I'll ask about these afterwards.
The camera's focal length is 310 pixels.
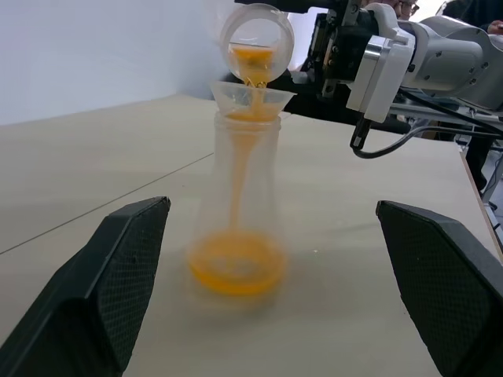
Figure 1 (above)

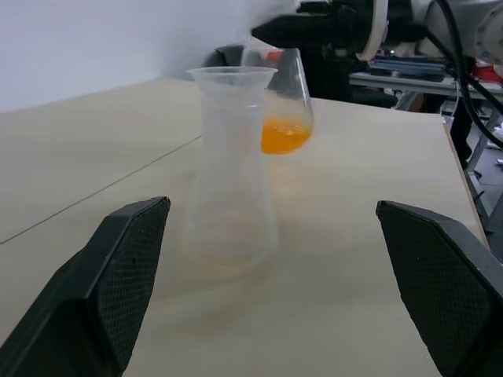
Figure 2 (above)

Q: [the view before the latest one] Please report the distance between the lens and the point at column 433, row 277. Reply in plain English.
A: The camera is 2.9 in from the point at column 433, row 277.
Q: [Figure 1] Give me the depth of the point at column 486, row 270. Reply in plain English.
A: The camera is 2.4 in from the point at column 486, row 270.
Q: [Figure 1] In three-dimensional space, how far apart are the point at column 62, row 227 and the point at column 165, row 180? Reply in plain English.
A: Close to 5.6 in.
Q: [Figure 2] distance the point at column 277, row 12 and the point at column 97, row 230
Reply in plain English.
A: ~10.1 in
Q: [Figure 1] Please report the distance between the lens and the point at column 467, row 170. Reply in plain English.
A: About 22.2 in from the camera.
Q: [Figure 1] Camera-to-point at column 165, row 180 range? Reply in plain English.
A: 16.1 in, roughly.
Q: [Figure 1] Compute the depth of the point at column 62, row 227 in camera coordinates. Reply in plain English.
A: It's roughly 11.6 in from the lens.
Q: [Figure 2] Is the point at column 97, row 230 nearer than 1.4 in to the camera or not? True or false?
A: false
